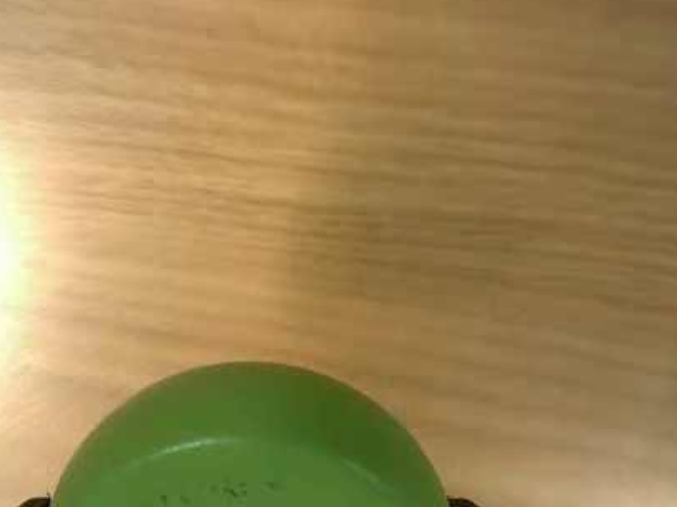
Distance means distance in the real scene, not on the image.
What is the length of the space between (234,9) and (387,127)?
4.2cm

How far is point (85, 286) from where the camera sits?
15.2 cm

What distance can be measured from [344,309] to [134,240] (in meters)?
0.054

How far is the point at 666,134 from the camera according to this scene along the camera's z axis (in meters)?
0.159

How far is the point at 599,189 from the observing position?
160mm

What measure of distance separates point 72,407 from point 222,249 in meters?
0.059

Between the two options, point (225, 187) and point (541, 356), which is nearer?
point (225, 187)

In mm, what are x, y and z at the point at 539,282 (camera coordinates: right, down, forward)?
(48, 7, 165)

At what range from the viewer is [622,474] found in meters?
0.182

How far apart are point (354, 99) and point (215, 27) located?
3.4cm

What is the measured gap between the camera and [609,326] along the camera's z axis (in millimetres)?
170

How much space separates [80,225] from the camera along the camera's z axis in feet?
0.487

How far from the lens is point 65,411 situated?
6.31 inches

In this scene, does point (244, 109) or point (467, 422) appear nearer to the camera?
point (244, 109)

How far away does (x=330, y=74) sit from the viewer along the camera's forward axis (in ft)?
0.480

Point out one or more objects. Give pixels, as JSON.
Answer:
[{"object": "light green ring", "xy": [262, 471]}]

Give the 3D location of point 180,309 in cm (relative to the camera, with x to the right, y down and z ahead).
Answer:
(-3.9, 1.4, 15.7)
